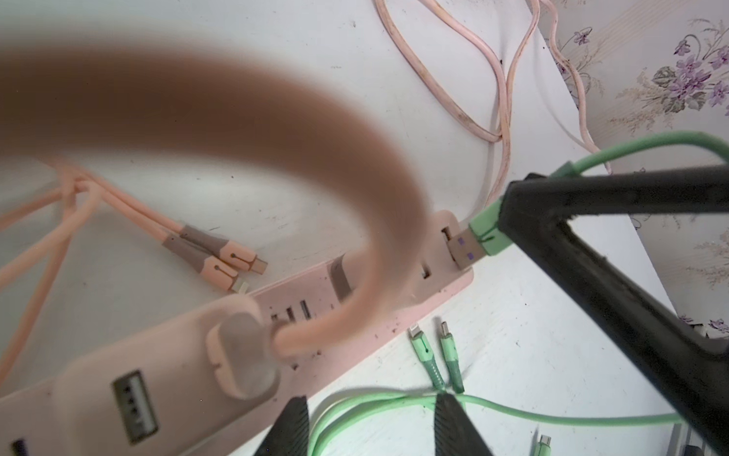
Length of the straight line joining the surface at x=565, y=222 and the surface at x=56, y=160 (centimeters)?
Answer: 18.5 cm
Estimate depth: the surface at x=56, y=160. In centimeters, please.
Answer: 13.0 cm
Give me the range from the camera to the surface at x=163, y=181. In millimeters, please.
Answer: 148 mm
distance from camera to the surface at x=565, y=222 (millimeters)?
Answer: 101 mm
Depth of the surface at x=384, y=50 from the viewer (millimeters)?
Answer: 259 mm
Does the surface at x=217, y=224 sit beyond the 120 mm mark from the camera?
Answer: yes
